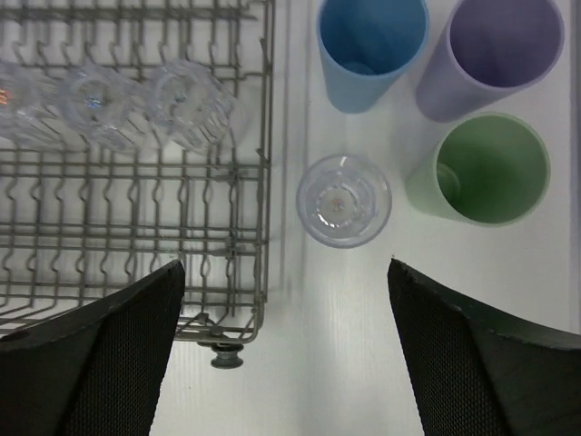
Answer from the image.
If you stuck a marker halfway between the green cup at 481,168 and the blue cup at 372,41, which side of the marker would the green cup at 481,168 be on, left or right?
A) left
B) right
B
When pixel columns are numbered from the left, which object has the smaller column index, the blue cup at 372,41 or the green cup at 481,168?
A) the green cup
B) the blue cup
B
